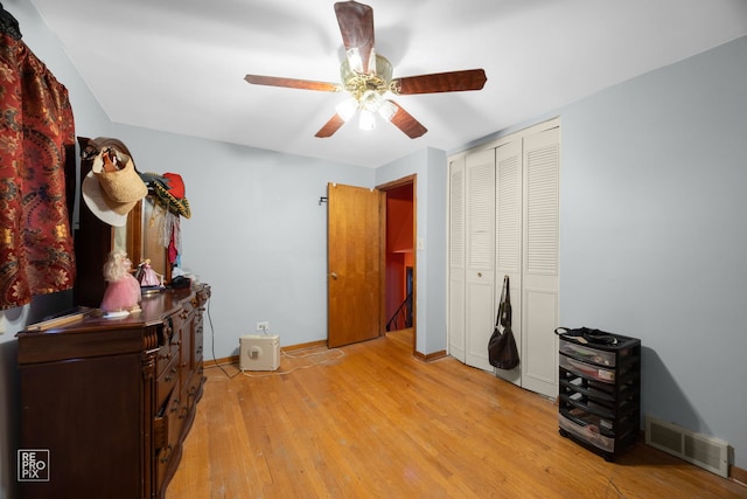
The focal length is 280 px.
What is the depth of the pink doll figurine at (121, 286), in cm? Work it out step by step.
Edges: (123, 251), (118, 312)
True size ≈ 29.0 cm
Apparent size = √((123 − 118)² + (312 − 251)²) = 61 px
Depth = focal length × true size / apparent size = 280 × 29.0 / 61 = 133.1 cm
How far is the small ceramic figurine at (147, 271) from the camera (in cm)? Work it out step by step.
Edges: (134, 275), (162, 276)
True size ≈ 18.3 cm
Apparent size = √((162 − 134)² + (276 − 275)²) = 28 px
Depth = focal length × true size / apparent size = 280 × 18.3 / 28 = 183.0 cm
